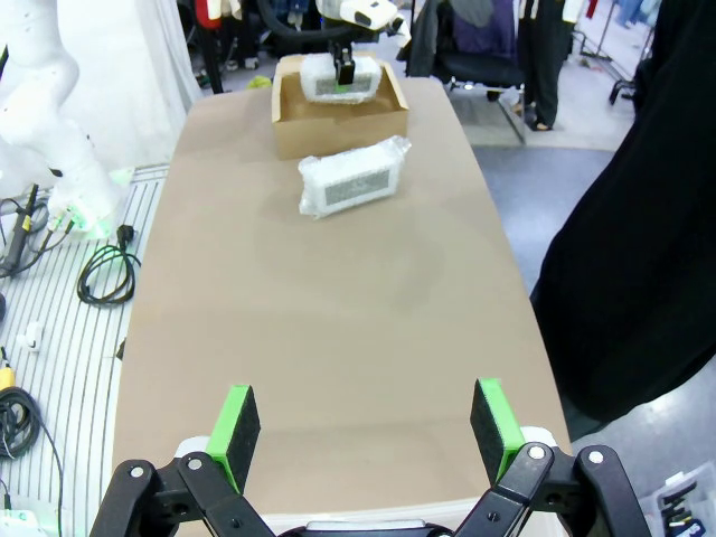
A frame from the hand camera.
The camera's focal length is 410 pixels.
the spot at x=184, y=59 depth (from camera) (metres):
1.88
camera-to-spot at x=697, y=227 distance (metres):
0.34
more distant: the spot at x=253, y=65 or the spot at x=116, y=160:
spot at x=253, y=65
